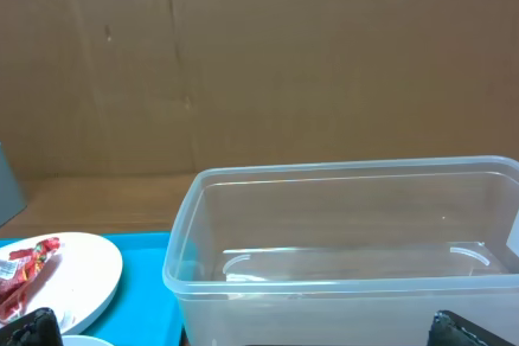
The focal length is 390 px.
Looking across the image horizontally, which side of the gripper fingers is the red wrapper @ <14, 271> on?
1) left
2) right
1

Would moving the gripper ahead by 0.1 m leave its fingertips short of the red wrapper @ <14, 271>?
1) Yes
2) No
1

